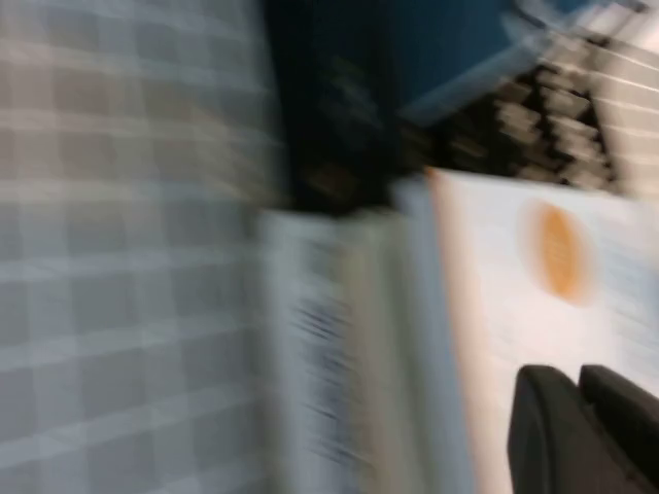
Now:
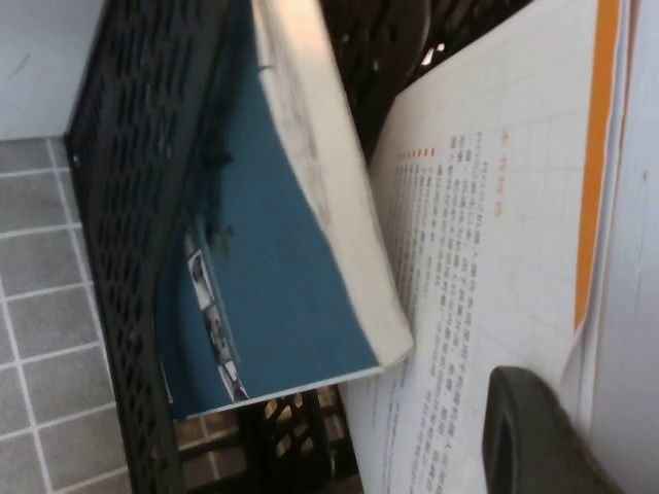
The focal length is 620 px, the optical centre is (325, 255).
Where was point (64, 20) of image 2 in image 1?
out of view
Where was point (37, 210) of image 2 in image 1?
out of view
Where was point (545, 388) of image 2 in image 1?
on the gripper
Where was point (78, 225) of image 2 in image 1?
out of view
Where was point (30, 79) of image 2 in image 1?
out of view
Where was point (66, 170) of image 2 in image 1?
out of view
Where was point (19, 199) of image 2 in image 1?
out of view
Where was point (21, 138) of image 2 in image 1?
out of view
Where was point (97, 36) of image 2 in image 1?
out of view
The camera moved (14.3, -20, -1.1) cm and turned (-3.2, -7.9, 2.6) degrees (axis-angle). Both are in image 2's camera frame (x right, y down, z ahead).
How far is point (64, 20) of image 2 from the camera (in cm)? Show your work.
Same point in image 1: out of view, so can't triangulate
Estimated depth ≈ 33.3 cm
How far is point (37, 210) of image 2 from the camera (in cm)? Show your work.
Same point in image 1: out of view, so can't triangulate
Estimated depth ≈ 43.3 cm
